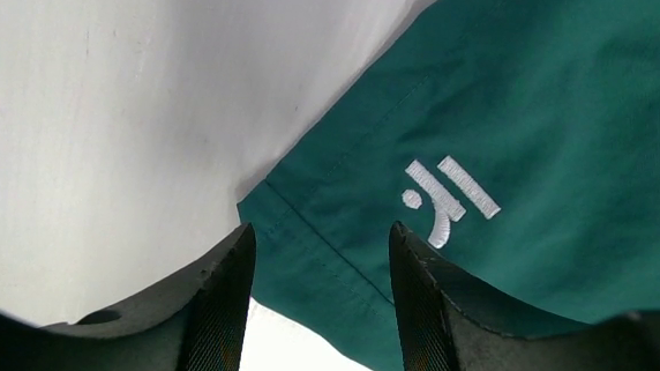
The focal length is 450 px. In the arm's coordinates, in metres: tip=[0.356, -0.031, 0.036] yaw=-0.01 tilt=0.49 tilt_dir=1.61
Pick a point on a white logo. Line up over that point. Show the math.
White logo: at (449, 210)
Spot straight below the gripper: (319, 190)
Error right in the picture: about 0.050 m
Error up in the picture: about -0.006 m
Picture right, in the arm's axes = (cos(yaw), sin(yaw)) = (cos(-0.01), sin(-0.01)) = (1.000, -0.010)
Picture up, in the arm's axes = (-sin(yaw), cos(yaw)) = (0.010, 1.000)
Move = error right * picture right + error up * picture up = 0.050 * (1.000, -0.010) + (-0.006) * (0.010, 1.000) = (0.050, -0.007) m
New position = tip + move = (0.356, -0.031) + (0.050, -0.007) = (0.406, -0.038) m
Length of the move = sqrt(0.050^2 + (-0.007)^2) = 0.050 m
Lined up before the move (within 0.02 m)? 0.050 >= 0.02, so no
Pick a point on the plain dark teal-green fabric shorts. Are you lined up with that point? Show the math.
Plain dark teal-green fabric shorts: at (518, 130)
Spot straight below the gripper: (319, 190)
Error right in the picture: about 0.071 m
Error up in the picture: about 0.027 m
Picture right, in the arm's axes = (cos(yaw), sin(yaw)) = (cos(-0.01), sin(-0.01)) = (1.000, -0.010)
Picture up, in the arm's axes = (-sin(yaw), cos(yaw)) = (0.010, 1.000)
Move = error right * picture right + error up * picture up = 0.071 * (1.000, -0.010) + 0.027 * (0.010, 1.000) = (0.071, 0.026) m
New position = tip + move = (0.356, -0.031) + (0.071, 0.026) = (0.427, -0.005) m
Length of the move = sqrt(0.071^2 + 0.026^2) = 0.076 m
Lined up (within 0.02 m)? 0.076 >= 0.02, so no
